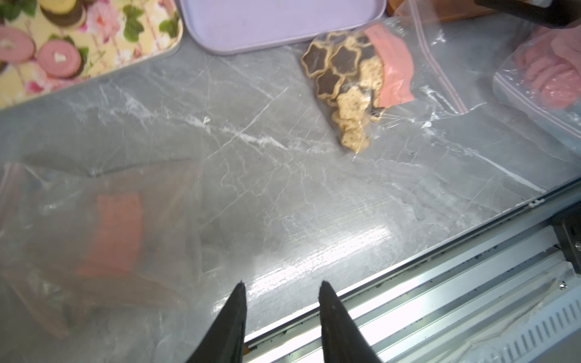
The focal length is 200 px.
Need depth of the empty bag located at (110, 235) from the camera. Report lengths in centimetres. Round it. 18
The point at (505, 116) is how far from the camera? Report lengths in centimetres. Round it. 25
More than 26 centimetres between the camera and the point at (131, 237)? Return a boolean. False
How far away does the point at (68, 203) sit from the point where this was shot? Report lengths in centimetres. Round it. 18
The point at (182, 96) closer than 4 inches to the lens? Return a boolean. False
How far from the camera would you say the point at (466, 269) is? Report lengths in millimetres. 223
